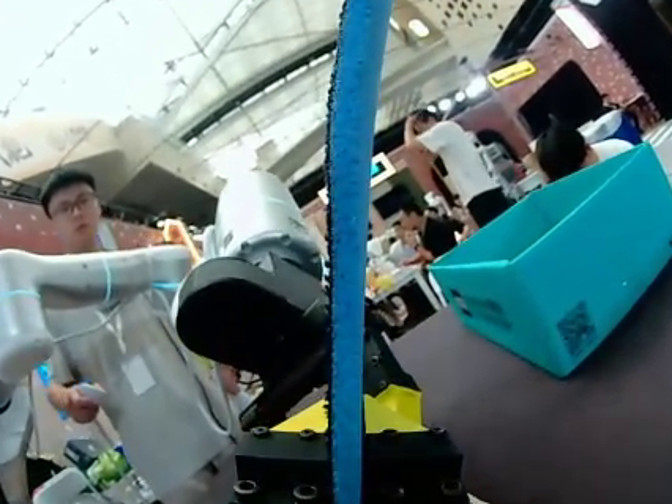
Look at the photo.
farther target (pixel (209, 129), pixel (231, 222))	Pixel (209, 129)
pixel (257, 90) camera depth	18 feet
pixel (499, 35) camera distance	16 feet
